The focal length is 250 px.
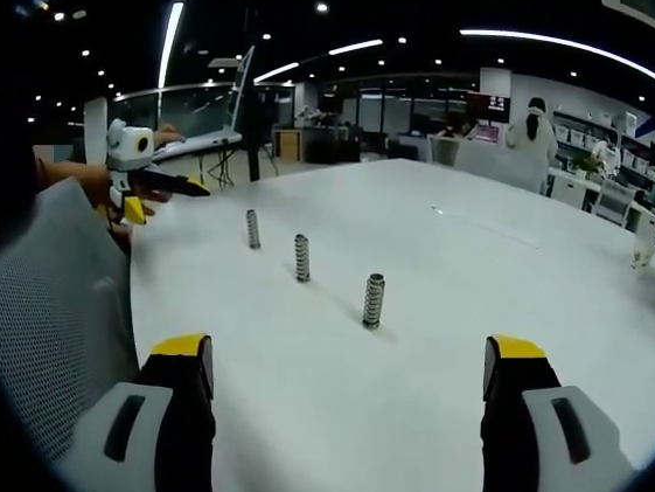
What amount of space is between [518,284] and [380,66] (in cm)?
569.9

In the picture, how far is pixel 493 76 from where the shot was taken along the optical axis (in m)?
2.88

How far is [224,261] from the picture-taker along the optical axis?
1.103 ft

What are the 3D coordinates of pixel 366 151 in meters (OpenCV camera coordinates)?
(0.799, -1.984, 4.903)

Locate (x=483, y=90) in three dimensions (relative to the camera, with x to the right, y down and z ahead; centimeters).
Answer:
(277.9, -276.1, 313.2)

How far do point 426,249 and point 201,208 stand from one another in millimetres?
504

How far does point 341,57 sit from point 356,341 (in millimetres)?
6177

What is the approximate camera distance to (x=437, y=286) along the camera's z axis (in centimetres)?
27.8

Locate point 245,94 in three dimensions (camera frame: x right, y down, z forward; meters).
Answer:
(-0.225, -0.402, 0.549)

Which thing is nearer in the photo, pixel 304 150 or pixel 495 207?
pixel 495 207

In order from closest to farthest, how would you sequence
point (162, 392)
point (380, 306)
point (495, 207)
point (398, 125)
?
point (162, 392), point (380, 306), point (495, 207), point (398, 125)

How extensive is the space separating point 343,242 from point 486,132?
13.366 ft

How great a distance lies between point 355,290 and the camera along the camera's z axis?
0.28 metres

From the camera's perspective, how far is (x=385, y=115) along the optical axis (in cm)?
468.4

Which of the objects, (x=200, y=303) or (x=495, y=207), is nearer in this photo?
(x=200, y=303)

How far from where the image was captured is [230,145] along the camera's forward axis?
559mm

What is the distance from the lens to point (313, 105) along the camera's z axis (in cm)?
517.1

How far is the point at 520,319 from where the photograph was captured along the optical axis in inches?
8.22

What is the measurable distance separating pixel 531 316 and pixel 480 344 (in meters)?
0.10

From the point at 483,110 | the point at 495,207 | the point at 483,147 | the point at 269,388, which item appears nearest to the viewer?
the point at 269,388

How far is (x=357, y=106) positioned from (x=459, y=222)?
213.58 inches

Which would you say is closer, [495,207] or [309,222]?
[309,222]

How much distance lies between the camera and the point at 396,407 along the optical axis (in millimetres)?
150
